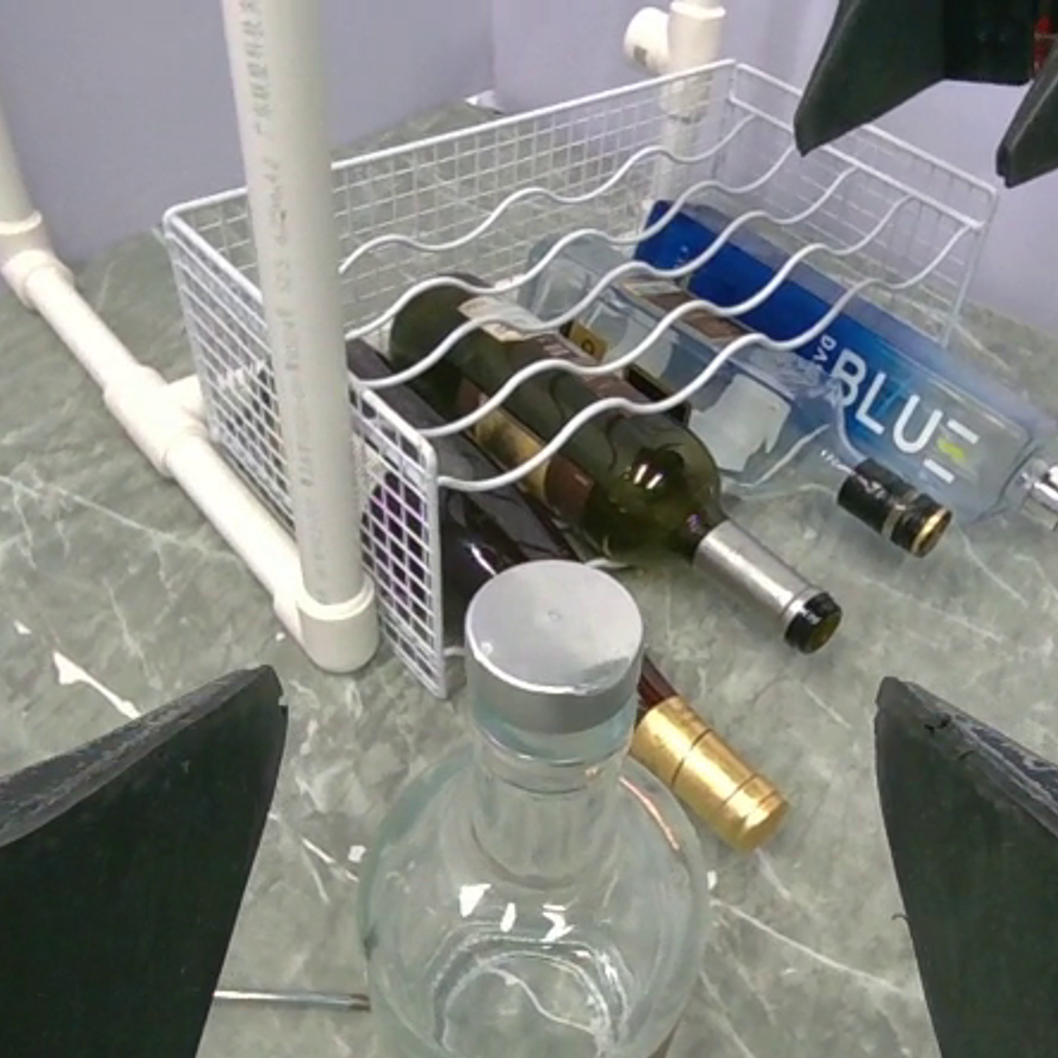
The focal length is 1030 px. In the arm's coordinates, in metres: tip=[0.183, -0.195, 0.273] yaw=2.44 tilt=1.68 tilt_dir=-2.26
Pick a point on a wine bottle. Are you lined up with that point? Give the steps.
Wine bottle: at (630, 494)
Where the gripper would land if it went straight down: (546, 1041)
Offset right in the image ~ 0.024 m
Offset up in the image ~ 0.281 m
Image right, in the arm's axes = (cos(yaw), sin(yaw)) = (cos(2.44), sin(2.44)) = (-0.764, 0.645)
Image up, in the arm's axes = (-sin(yaw), cos(yaw)) = (-0.645, -0.764)
Move = offset right * image right + offset up * image up = 0.024 * (-0.764, 0.645) + 0.281 * (-0.645, -0.764) = (-0.200, -0.199) m
Target = tip + move = (0.183, -0.195) + (-0.200, -0.199) = (-0.017, -0.394) m
Distance to move = sqrt((-0.200)**2 + (-0.199)**2) = 0.282 m
Lined up (within 0.02 m)? 0.282 >= 0.02, so no
